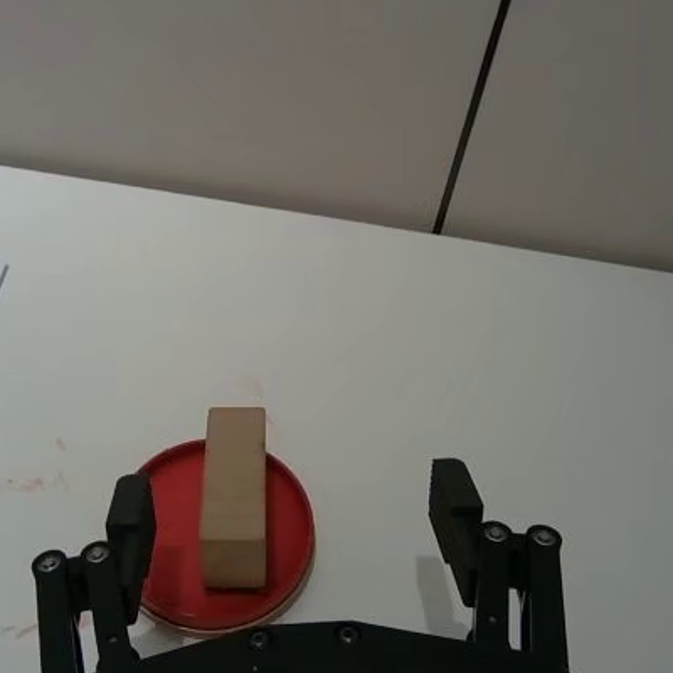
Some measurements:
**What distance separates the small tan wooden block stamp at 234,492 from the camera?**
Looks like 0.187 m.

**Give me the width of the small tan wooden block stamp at 234,492, please.**
About 0.018 m.

**I want to know how far the round red ink pad dish at 290,544 is from the camera.**
0.204 m.

**From end to end, how long is the small tan wooden block stamp at 234,492?**
About 0.052 m, I think.

